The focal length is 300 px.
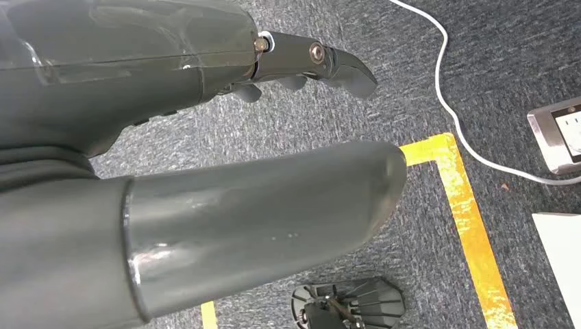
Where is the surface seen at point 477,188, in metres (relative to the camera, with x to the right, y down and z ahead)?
(0.369, 0.042, 0.582)

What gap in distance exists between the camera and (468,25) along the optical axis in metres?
0.640

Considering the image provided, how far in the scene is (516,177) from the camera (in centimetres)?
55.3

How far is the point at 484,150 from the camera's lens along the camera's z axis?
0.586 m

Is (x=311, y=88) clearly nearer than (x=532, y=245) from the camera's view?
No

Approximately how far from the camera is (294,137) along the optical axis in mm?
819

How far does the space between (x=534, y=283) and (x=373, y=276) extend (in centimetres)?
28.4

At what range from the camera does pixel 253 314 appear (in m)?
0.793

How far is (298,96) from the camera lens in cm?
83.8

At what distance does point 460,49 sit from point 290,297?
700mm

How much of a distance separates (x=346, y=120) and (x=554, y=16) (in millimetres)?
445

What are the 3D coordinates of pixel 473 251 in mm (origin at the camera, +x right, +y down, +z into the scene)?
(353, 163, 569)

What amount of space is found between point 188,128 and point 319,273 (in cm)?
67.8

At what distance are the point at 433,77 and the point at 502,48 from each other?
136mm

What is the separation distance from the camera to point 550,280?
506 millimetres

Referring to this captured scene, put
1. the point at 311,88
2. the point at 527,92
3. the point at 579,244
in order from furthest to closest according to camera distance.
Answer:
the point at 311,88 > the point at 527,92 > the point at 579,244

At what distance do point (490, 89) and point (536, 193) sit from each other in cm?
21.9

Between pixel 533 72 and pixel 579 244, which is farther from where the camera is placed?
pixel 533 72

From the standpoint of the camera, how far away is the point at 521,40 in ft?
1.923

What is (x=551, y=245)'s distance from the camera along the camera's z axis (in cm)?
48.8

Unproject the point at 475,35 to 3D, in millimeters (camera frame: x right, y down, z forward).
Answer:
(396, -282, 630)

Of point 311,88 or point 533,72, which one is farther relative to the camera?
point 311,88

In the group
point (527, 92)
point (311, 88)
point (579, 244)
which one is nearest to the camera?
point (579, 244)
